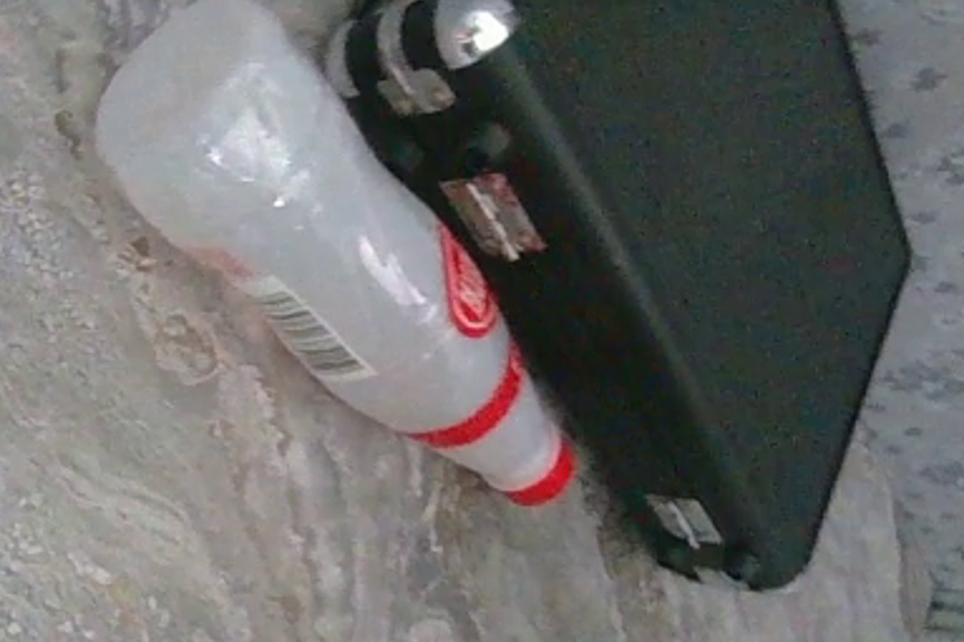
> Is the red-capped bottle more than 4 cm wide, edge to edge?
A: Yes B: No
A
> In the actual world, the red-capped bottle at (325, 273) is how far from the black case at (650, 187)?
A: 23.3 cm B: 13.0 cm
B
> distance camera the black case
A: 31.3 cm B: 57.6 cm
A
